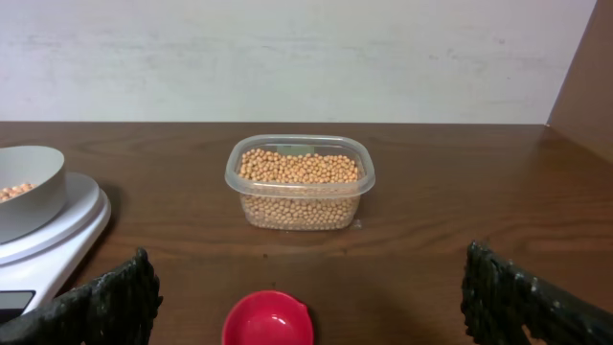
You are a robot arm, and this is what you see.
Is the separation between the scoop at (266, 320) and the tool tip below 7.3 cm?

No.

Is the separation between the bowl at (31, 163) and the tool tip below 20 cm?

No.

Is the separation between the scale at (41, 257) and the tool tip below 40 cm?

Yes.

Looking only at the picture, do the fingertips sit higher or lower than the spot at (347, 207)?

Lower.

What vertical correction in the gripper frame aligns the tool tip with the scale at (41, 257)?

11.2 cm down.

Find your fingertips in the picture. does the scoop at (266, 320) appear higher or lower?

Lower.

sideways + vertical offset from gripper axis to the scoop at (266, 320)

2.9 cm left; 13.3 cm down.

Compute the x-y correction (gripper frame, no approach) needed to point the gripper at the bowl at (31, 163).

28.7 cm left; 5.5 cm down.

